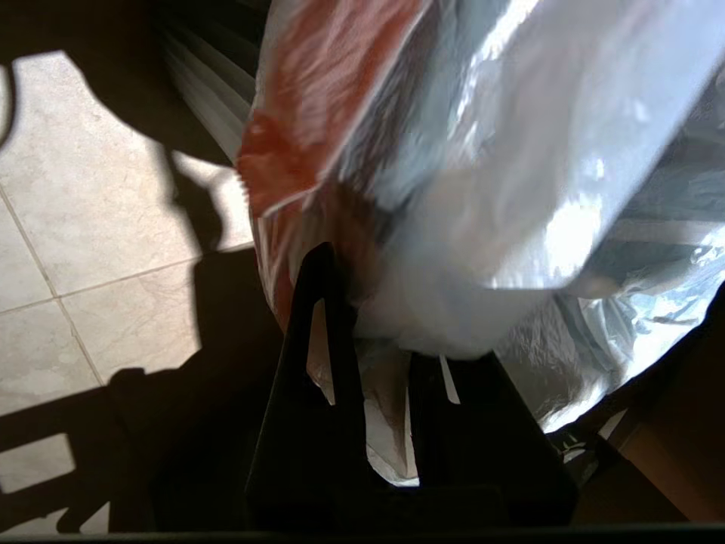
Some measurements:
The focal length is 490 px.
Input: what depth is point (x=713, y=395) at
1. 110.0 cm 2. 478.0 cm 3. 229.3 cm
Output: 1
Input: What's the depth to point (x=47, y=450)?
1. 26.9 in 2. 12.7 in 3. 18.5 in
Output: 3
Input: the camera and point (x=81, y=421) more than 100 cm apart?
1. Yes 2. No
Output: 2
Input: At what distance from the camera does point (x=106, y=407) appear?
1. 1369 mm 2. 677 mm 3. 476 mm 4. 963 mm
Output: 3
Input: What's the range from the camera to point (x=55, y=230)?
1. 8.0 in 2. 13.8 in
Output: 2
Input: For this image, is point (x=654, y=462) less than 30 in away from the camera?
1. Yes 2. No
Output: 2
